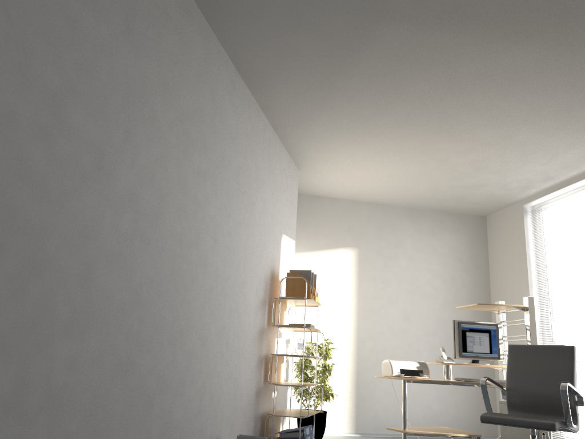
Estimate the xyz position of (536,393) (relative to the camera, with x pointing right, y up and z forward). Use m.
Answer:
(1.81, -1.29, 3.76)

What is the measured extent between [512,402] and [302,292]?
1.94 meters

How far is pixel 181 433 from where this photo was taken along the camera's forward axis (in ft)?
9.67

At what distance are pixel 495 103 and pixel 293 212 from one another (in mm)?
2384

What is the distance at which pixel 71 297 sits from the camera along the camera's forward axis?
2.04m

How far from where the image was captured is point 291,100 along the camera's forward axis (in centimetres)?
437

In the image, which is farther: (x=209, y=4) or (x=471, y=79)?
(x=471, y=79)

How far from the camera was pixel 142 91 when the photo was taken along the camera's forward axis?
8.50 ft

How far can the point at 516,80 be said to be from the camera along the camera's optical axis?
3896mm

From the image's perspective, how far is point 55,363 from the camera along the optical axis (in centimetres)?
194

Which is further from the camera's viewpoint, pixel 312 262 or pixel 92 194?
pixel 312 262

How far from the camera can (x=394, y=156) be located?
17.8 ft

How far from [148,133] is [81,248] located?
793 mm

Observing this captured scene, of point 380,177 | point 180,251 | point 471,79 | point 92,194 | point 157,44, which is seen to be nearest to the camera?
point 92,194

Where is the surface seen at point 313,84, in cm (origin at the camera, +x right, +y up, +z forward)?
(17, 109, 410)

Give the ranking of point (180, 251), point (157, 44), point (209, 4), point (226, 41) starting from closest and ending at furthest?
point (157, 44)
point (180, 251)
point (209, 4)
point (226, 41)

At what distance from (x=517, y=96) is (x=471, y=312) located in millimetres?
3645

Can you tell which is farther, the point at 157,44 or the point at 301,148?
the point at 301,148

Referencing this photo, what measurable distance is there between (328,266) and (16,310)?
199 inches

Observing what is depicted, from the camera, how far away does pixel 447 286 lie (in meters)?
6.92

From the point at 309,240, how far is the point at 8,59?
201 inches

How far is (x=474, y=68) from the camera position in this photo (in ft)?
12.4

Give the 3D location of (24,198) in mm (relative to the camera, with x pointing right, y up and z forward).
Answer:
(-953, 76, 1801)
